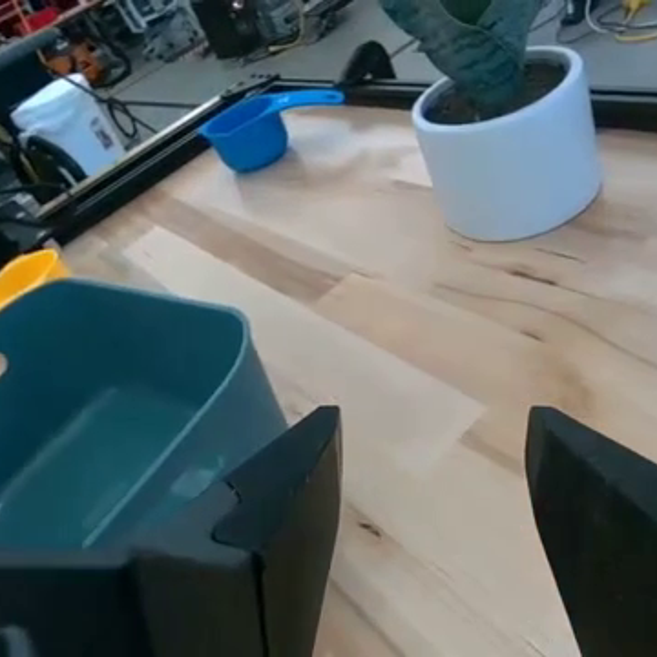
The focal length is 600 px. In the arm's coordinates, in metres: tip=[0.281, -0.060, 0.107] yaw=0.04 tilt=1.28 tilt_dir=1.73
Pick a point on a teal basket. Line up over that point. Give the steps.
Teal basket: pixel (125, 411)
Going straight down, the gripper lands: below the image
Gap right in the image: about -0.217 m
Gap up in the image: about 0.173 m
Image right, in the arm's axes = (cos(yaw), sin(yaw)) = (cos(0.04), sin(0.04)) = (0.999, 0.040)
Image up, in the arm's axes = (-sin(yaw), cos(yaw)) = (-0.040, 0.999)
Move = gap right * image right + gap up * image up = -0.217 * (0.999, 0.040) + 0.173 * (-0.040, 0.999) = (-0.224, 0.164) m
Goal = tip + move = (0.281, -0.060) + (-0.224, 0.164) = (0.057, 0.104) m
Distance to move = sqrt((-0.224)^2 + 0.164^2) = 0.278 m
Lined up before the move (within 0.02 m)? 0.278 >= 0.02, so no
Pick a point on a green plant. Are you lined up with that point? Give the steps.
Green plant: pixel (469, 33)
Going straight down, the gripper lands: below the image
Gap right in the image: about 0.037 m
Gap up in the image: about 0.251 m
Image right, in the arm's axes = (cos(yaw), sin(yaw)) = (cos(0.04), sin(0.04)) = (0.999, 0.040)
Image up, in the arm's axes = (-sin(yaw), cos(yaw)) = (-0.040, 0.999)
Move = gap right * image right + gap up * image up = 0.037 * (0.999, 0.040) + 0.251 * (-0.040, 0.999) = (0.027, 0.252) m
Goal = tip + move = (0.281, -0.060) + (0.027, 0.252) = (0.308, 0.192) m
Distance to move = sqrt(0.027^2 + 0.252^2) = 0.253 m
Lined up (within 0.02 m)? 0.253 >= 0.02, so no
